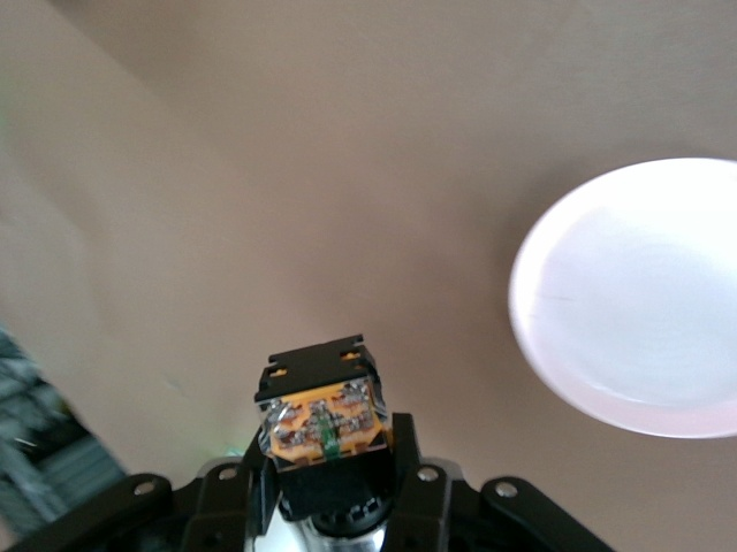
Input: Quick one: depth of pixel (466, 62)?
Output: 0.313 metres, roughly.
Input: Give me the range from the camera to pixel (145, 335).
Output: The depth is 0.581 metres.
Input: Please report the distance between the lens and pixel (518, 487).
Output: It's about 0.108 metres away.
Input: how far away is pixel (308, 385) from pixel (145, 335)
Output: Somewhere around 0.534 metres.
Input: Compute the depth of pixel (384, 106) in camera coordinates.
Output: I'd estimate 0.349 metres.
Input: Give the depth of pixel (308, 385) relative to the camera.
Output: The camera is 0.127 metres from pixel (308, 385).
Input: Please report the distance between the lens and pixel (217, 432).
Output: 0.564 metres from the camera.
